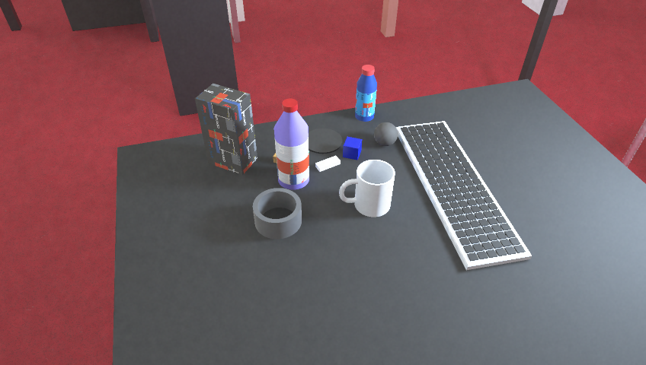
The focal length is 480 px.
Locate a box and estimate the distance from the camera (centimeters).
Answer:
[227,128], 100.6 centimeters

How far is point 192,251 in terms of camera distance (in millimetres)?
929

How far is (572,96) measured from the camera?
2.581 m

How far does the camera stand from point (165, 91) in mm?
2597

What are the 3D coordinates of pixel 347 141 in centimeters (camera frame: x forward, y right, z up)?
(111.8, 5.7, 9.4)

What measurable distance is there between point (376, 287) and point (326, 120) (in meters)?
0.512

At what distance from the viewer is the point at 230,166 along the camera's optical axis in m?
1.084

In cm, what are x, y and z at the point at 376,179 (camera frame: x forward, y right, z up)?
(102.1, 11.4, 0.6)

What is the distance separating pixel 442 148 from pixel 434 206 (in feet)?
0.599

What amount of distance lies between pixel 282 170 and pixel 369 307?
34.7 cm

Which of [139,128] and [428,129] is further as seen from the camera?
[139,128]

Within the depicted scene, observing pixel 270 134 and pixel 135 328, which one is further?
pixel 270 134

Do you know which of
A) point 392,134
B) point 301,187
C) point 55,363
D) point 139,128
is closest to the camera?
point 301,187

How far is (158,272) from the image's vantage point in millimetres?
893

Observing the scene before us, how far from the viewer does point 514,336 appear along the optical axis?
2.636 ft

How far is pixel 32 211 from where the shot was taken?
1955 millimetres

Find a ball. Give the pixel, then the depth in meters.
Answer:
(385,134), 1.124 meters

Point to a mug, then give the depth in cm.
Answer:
(372, 194), 95.2 cm

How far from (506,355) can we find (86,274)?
1494 mm

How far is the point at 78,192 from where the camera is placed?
203.9 centimetres
